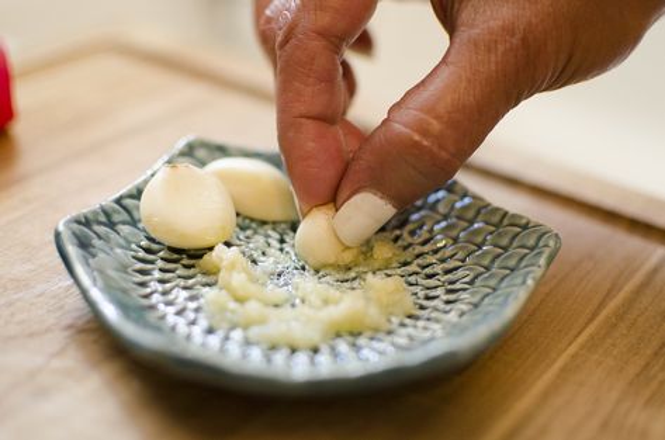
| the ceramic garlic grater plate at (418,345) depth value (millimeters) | 268 |
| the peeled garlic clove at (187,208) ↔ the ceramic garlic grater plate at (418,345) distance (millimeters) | 69 |
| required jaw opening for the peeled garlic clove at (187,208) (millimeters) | 23 |
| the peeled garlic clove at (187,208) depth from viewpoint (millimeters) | 304 |
